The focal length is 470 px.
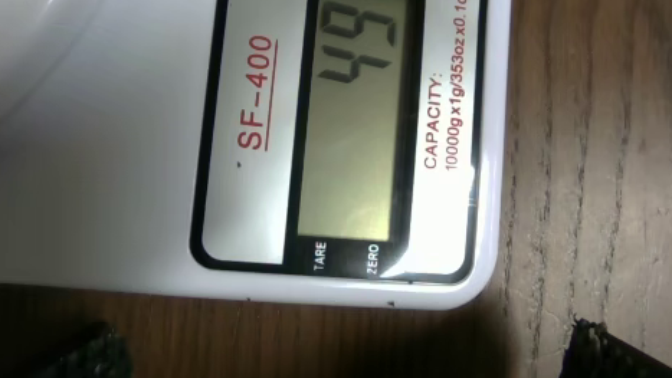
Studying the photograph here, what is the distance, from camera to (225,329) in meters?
0.108

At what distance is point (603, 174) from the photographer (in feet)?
0.379

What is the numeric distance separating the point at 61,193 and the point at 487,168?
0.083 metres

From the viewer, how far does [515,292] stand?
0.367 ft

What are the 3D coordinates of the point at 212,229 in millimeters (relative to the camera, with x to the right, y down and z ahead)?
(-23, 8, 89)

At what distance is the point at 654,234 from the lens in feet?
0.377

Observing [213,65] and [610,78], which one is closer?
[213,65]

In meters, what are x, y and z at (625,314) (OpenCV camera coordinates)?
(0.072, 0.031, 0.113)

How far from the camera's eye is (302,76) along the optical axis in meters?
0.095

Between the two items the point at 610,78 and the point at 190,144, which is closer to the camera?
the point at 190,144

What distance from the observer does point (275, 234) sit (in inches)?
3.56

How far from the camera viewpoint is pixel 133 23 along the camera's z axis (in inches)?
3.55

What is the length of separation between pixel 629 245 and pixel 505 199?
3.4cm

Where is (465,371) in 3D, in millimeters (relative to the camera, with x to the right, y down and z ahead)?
(31, 44, 110)

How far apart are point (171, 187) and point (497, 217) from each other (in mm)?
67

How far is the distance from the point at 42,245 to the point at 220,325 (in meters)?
0.041

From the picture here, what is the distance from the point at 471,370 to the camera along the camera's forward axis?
110 millimetres

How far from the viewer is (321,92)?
9.5cm

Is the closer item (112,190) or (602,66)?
(112,190)

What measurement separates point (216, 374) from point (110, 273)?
0.037 m

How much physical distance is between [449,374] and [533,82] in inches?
2.95
